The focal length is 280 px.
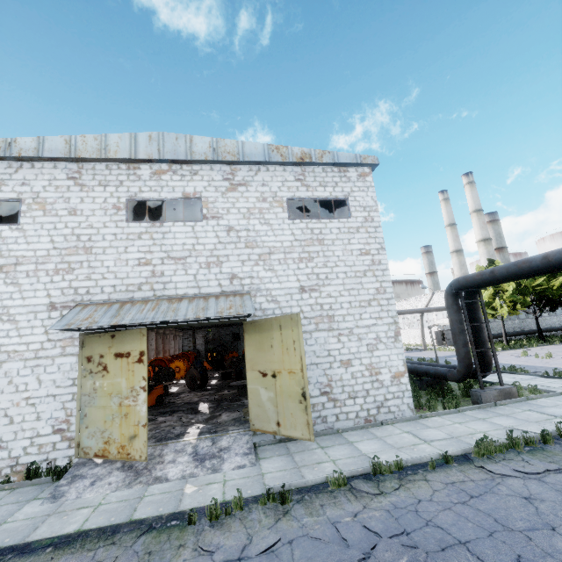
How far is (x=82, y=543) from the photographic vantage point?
5422 millimetres

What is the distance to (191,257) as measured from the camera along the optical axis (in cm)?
1098

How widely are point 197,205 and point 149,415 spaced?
11.4m

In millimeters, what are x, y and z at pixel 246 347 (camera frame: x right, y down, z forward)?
(-1296, 2477, 10500)

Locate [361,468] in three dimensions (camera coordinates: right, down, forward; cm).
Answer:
(201, 470, 705)

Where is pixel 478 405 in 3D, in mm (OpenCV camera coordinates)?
(7860, 4954, 11203)

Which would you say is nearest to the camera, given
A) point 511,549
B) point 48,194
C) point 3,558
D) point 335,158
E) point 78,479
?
point 511,549

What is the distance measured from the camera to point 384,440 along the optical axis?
29.6 ft

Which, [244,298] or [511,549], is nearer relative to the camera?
[511,549]

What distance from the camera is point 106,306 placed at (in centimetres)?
968

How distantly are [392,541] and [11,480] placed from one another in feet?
35.0

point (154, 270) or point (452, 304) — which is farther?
point (452, 304)

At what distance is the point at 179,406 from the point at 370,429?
400 inches

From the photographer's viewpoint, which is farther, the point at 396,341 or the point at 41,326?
the point at 396,341

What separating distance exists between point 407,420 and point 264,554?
775cm

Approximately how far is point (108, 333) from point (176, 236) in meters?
4.21

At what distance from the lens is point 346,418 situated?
10.7m

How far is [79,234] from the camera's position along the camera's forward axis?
34.3 feet

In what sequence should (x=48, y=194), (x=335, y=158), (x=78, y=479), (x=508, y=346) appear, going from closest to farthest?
(x=78, y=479) < (x=48, y=194) < (x=335, y=158) < (x=508, y=346)

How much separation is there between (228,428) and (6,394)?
730 cm

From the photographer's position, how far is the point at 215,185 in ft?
38.7

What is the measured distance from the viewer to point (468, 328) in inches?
480

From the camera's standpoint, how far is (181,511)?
6.22 metres
